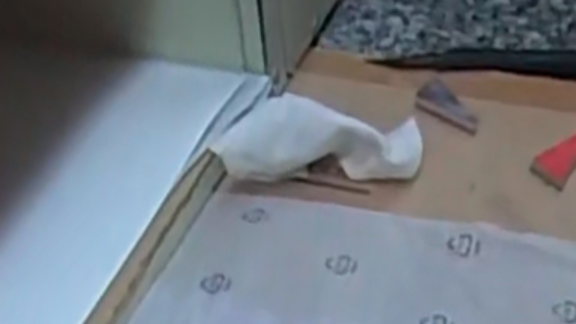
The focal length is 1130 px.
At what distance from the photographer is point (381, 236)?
1.380 feet

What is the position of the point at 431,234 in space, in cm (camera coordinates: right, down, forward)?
(5.3, 2.7, 41.8)

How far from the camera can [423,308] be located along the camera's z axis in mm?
393

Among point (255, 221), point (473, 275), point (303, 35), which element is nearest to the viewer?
point (473, 275)

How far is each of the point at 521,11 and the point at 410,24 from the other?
60 millimetres

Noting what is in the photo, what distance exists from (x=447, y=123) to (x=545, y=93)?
1.94 inches

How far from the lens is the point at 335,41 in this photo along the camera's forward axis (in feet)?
1.84

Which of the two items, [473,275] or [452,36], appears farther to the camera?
[452,36]

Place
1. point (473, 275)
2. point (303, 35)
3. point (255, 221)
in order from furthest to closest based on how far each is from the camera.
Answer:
point (303, 35)
point (255, 221)
point (473, 275)

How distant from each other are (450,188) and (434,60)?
0.09m

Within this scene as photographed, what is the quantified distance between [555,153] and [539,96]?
0.05m

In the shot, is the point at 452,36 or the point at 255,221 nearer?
the point at 255,221

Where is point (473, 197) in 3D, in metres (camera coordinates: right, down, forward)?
(0.076, 0.014, 0.458)

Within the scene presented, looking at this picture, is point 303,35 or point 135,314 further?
point 303,35

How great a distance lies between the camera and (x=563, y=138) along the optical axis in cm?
47.1

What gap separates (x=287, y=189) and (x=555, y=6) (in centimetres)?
21.3

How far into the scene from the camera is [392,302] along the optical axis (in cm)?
39.7

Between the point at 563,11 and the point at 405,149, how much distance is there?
0.18 metres

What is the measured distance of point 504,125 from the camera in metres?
0.49

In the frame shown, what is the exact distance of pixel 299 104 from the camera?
17.62 inches

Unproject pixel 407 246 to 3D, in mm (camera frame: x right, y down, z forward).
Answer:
(44, 31, 416)

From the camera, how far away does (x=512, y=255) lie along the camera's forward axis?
15.90 inches

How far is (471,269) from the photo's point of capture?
402 millimetres
